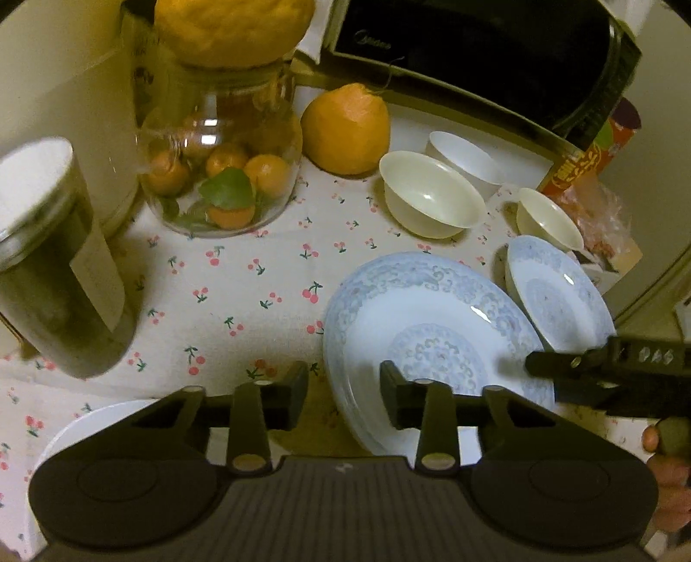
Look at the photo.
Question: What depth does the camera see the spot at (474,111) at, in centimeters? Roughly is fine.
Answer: 37 centimeters.

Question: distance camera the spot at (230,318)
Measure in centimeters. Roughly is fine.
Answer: 19 centimeters.

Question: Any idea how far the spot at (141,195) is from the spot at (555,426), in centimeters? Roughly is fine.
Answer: 31 centimeters.

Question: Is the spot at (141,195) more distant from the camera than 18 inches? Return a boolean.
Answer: False

